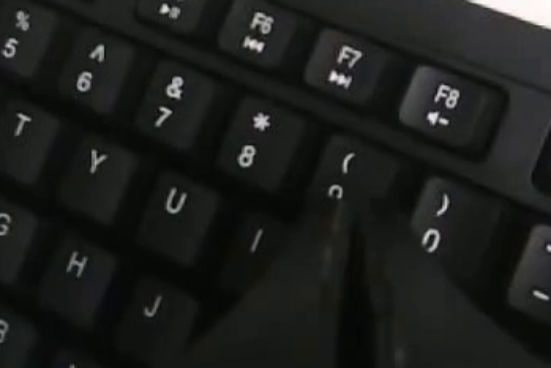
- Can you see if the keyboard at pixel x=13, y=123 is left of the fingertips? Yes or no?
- yes
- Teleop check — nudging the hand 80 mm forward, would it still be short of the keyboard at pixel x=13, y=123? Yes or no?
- no
